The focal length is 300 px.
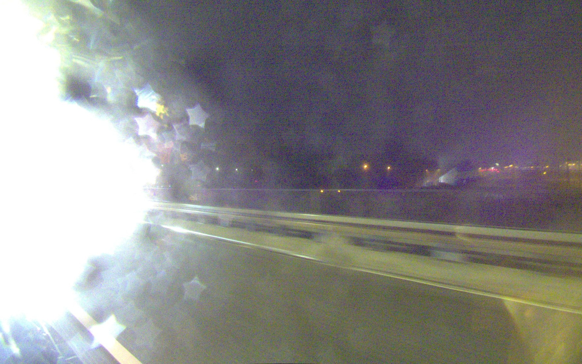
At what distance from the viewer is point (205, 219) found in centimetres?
1051

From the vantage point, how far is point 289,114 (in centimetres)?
230

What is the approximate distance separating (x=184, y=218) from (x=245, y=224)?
372 cm

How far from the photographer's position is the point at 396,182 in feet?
239

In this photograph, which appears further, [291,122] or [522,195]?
[522,195]

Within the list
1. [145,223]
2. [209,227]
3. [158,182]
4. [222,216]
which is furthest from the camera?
[158,182]

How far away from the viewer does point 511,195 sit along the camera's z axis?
269 inches

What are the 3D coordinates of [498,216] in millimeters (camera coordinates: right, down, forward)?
(4789, 769, 6832)

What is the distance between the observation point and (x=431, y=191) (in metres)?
7.89

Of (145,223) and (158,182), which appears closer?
(145,223)

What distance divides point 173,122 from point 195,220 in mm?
9737

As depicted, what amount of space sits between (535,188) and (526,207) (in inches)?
17.7

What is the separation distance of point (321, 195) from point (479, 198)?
4.55 m

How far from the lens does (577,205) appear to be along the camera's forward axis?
19.5 ft

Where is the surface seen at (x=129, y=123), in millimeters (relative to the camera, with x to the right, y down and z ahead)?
(-1537, -552, 2958)

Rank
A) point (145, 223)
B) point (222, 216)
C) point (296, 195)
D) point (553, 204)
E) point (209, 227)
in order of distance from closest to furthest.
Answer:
point (553, 204)
point (222, 216)
point (209, 227)
point (296, 195)
point (145, 223)

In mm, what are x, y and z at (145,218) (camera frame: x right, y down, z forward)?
(-6272, 1630, 13433)

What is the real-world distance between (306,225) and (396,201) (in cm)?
325

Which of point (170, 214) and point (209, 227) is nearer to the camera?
point (209, 227)

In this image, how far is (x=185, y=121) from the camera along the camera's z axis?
283 cm

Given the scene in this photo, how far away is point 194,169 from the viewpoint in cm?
7917

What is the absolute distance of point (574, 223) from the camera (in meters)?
6.02

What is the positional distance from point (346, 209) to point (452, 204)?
10.1ft
